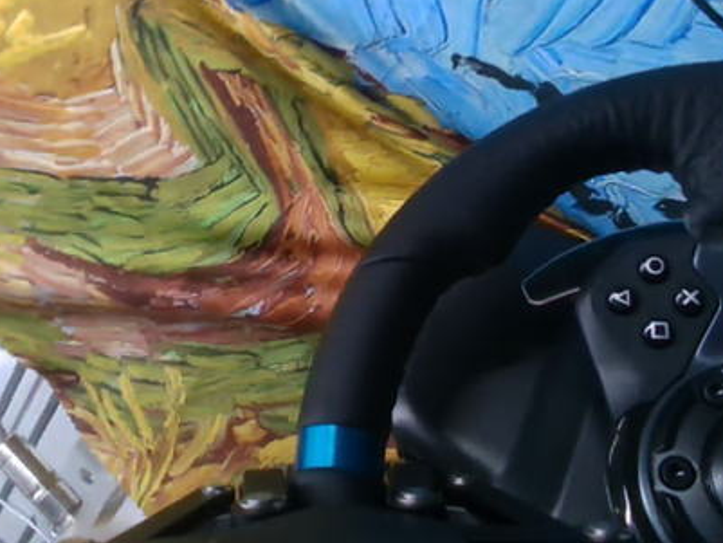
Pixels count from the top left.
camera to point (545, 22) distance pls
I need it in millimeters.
380 mm, roughly.
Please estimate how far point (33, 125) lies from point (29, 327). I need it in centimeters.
Estimated: 17.8 cm.
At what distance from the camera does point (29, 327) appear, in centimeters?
It's about 67.2 cm away.
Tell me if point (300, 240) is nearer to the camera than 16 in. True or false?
false
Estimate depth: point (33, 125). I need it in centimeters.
58.5 cm or so.
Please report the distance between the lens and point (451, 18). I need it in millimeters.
Somewhere near 400 mm.
